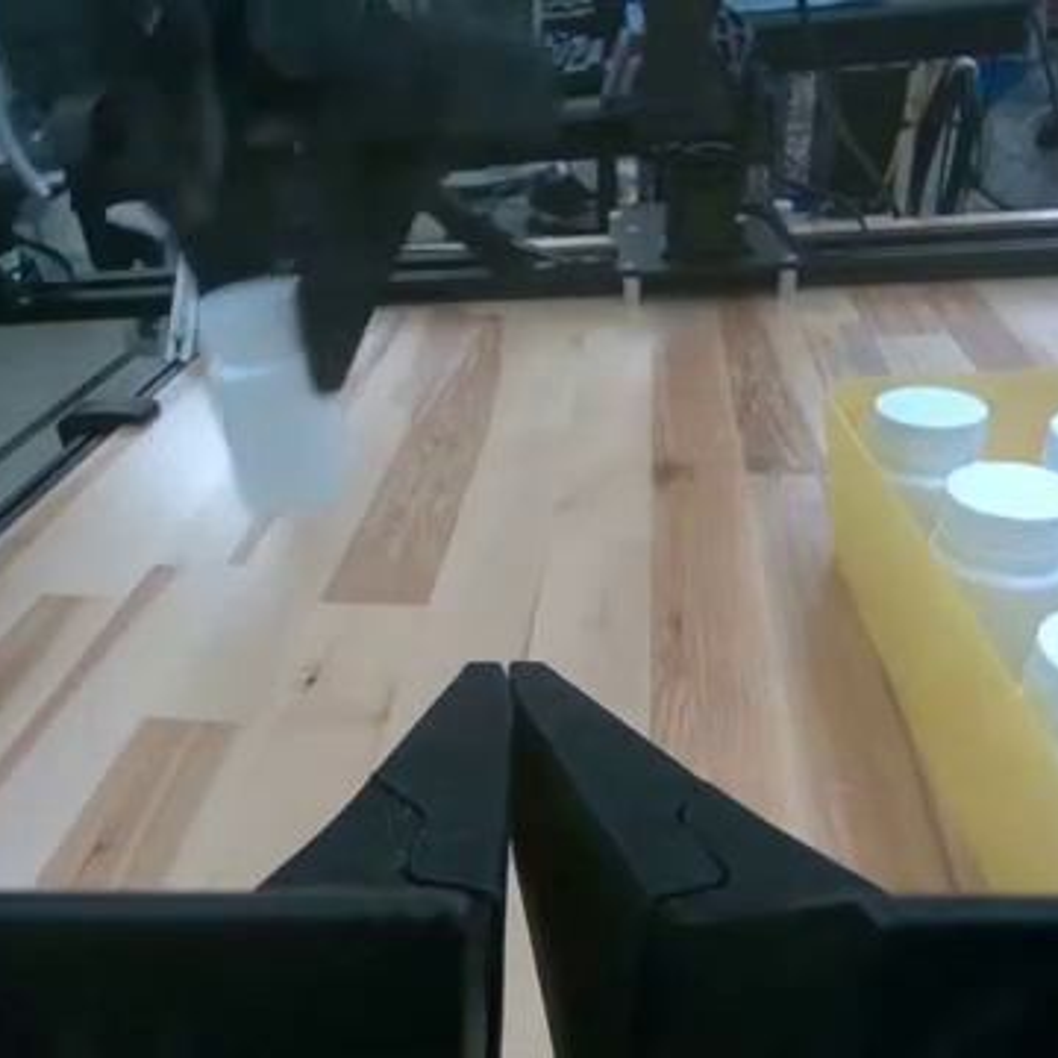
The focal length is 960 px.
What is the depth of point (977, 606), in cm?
27.4
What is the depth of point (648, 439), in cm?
49.6
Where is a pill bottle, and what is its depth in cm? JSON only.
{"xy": [930, 421], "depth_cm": 31.7}
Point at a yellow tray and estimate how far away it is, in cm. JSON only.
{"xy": [1015, 809], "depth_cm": 21.8}
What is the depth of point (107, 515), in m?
0.485
